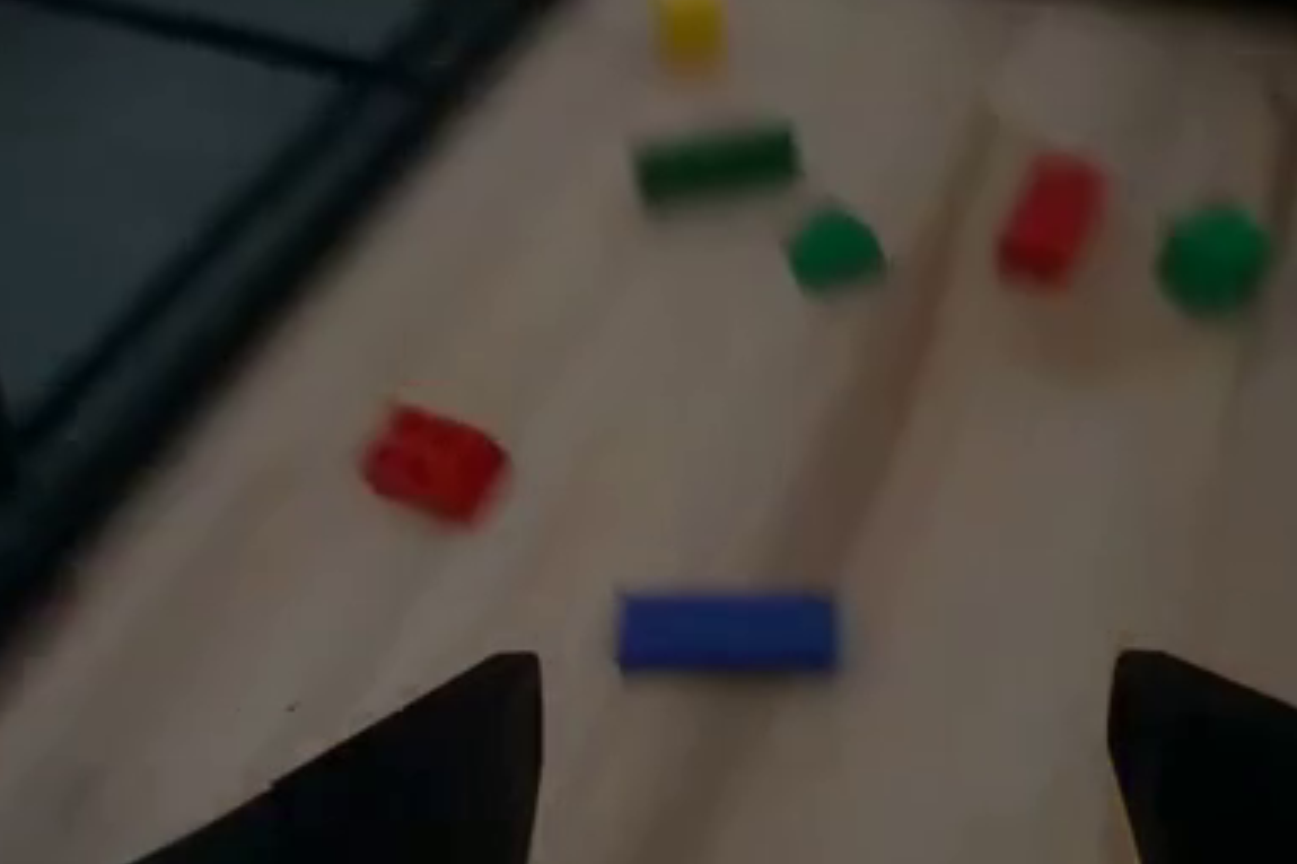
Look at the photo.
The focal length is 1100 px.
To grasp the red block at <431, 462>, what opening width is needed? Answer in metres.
0.033 metres
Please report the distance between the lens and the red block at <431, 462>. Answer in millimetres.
411 millimetres
